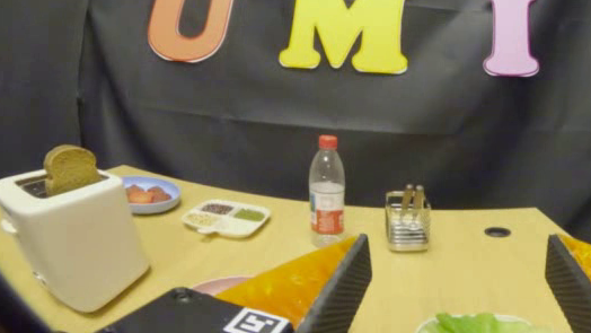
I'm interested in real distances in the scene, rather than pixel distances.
Between the spot at pixel (284, 207) and the spot at pixel (413, 103), the distance is 47.7 cm.
Measured in 3D, the distance from the spot at pixel (264, 51) to the spot at pixel (379, 174) is 51.5 cm.
The camera is separated from the spot at pixel (308, 263) by 14.1 cm.
The real-world distance between the spot at pixel (308, 263) and the spot at pixel (482, 90) is approximately 94.2 cm.
